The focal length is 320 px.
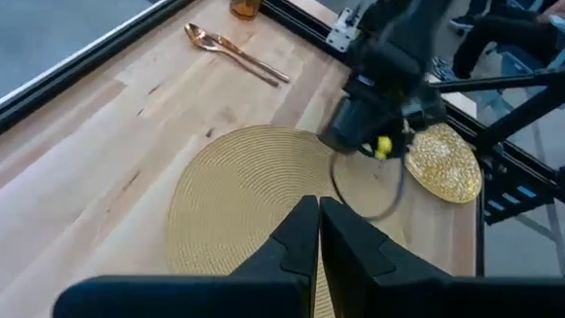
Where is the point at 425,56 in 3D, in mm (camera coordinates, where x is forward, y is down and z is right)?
(360, -118, 166)

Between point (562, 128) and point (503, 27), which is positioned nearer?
point (503, 27)

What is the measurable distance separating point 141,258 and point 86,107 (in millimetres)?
237

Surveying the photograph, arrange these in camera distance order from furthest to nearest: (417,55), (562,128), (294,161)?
(562,128)
(294,161)
(417,55)

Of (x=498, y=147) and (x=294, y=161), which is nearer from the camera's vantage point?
(x=294, y=161)

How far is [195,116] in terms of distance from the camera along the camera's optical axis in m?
0.518

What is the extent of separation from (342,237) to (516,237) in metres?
2.142

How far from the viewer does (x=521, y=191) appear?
31.06 inches

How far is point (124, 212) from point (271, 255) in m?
0.399

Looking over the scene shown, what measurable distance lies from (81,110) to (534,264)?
214.7 cm

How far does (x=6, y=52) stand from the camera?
133.0 cm

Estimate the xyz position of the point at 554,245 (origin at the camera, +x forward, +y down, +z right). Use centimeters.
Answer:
(180.2, 50.7, 159.3)

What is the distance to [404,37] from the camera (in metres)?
0.356

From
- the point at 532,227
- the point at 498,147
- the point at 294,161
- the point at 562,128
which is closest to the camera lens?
the point at 294,161

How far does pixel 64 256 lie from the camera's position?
1.185 feet

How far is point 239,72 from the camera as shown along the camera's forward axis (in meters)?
0.605

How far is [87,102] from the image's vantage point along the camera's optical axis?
0.462 meters

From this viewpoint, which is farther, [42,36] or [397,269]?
[42,36]

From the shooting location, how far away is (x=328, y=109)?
640mm

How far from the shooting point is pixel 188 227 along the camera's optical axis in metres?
0.423

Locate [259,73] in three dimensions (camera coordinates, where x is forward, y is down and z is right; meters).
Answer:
(0.620, -0.168, -0.046)

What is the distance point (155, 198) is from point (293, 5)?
567 mm

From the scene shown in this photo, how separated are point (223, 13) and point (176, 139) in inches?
13.61
